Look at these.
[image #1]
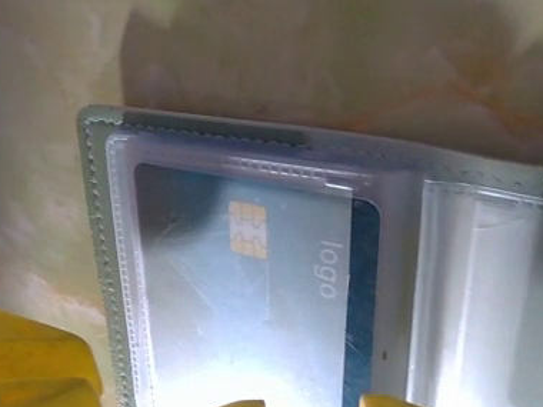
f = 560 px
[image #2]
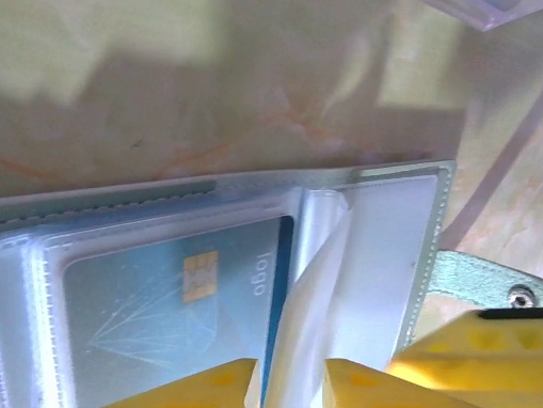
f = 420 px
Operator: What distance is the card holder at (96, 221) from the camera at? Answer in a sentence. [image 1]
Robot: The card holder at (96, 221) sits 15 cm from the camera.
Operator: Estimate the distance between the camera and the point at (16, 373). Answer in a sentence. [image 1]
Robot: The photo places the point at (16, 373) at a depth of 11 cm.
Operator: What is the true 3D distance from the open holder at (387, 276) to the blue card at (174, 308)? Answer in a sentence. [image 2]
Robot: Between the open holder at (387, 276) and the blue card at (174, 308), the distance is 8 cm.
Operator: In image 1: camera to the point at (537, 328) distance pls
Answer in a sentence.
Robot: From where the picture was taken, the point at (537, 328) is about 9 cm away.
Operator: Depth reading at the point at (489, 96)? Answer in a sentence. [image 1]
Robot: The distance from the camera to the point at (489, 96) is 9 cm.
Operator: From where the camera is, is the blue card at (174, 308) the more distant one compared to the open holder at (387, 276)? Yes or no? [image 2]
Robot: No.
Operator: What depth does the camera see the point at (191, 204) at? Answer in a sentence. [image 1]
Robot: The point at (191, 204) has a depth from the camera of 11 cm.
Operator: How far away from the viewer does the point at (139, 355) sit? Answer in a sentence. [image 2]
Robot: The distance from the camera to the point at (139, 355) is 9 cm.
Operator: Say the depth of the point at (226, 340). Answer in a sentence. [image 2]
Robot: The distance between the lens and the point at (226, 340) is 10 cm.
